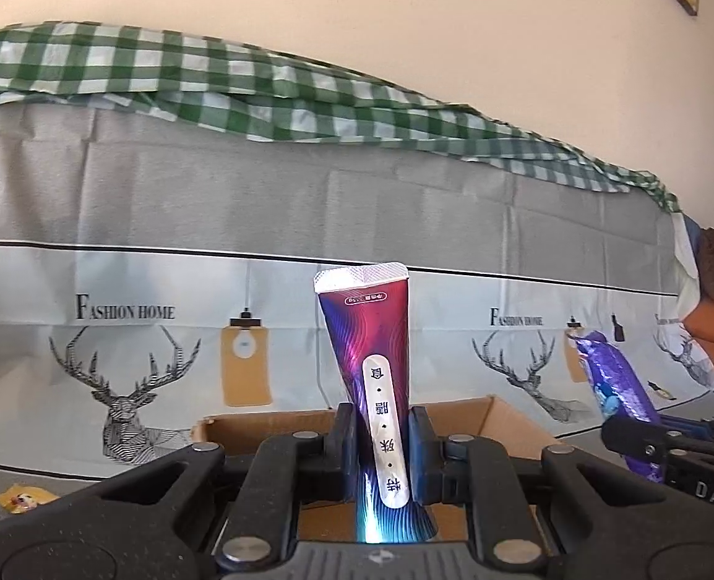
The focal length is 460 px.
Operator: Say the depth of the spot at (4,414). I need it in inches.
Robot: Its depth is about 14.3 in.
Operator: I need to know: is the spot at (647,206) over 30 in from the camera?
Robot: yes
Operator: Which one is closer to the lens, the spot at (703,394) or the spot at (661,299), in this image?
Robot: The spot at (703,394) is nearer.
